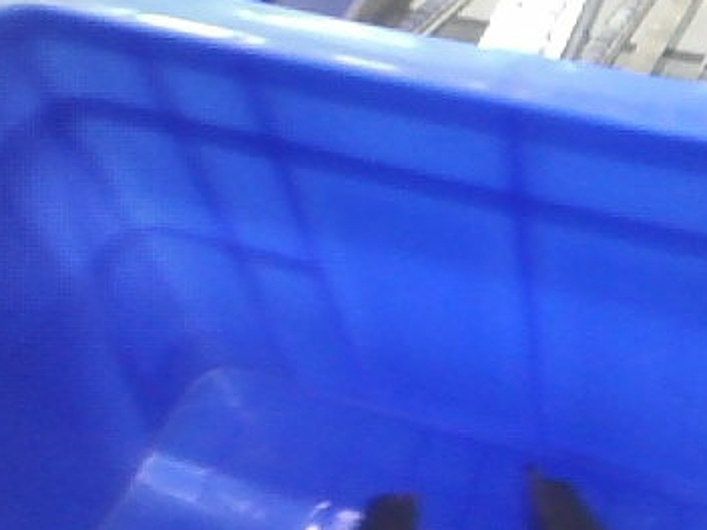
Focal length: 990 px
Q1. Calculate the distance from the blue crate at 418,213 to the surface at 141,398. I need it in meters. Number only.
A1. 0.142

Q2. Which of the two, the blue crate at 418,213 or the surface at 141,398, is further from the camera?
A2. surface at 141,398

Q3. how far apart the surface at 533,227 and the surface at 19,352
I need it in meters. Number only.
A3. 0.148

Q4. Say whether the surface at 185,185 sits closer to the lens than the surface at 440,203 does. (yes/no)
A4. No.

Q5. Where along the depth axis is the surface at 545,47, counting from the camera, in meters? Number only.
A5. 0.463

